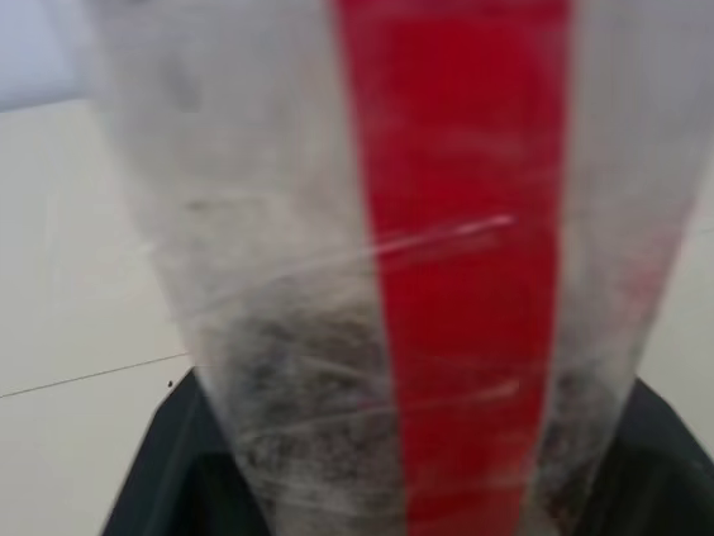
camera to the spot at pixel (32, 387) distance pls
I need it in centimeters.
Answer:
17.8 centimetres.
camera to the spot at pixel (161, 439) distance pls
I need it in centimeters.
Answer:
6.5 centimetres.
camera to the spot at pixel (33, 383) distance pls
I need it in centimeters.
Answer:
17.9 centimetres.
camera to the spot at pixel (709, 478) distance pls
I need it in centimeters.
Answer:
6.2 centimetres.
